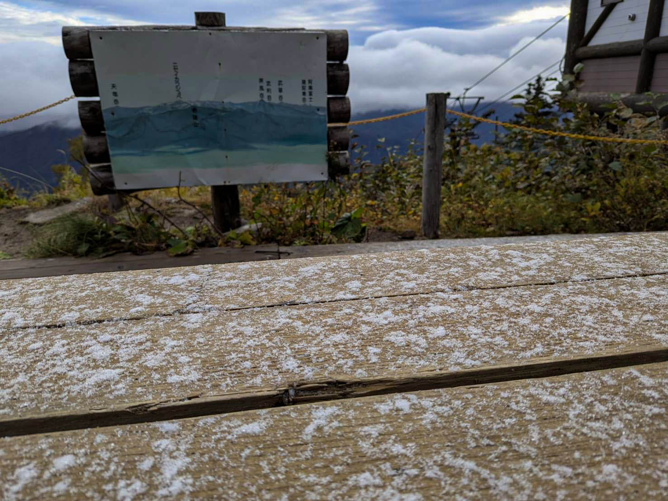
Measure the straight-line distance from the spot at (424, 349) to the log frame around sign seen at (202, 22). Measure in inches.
about 96 inches
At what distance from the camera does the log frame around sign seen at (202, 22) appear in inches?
about 119 inches
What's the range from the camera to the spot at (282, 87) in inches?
about 123 inches
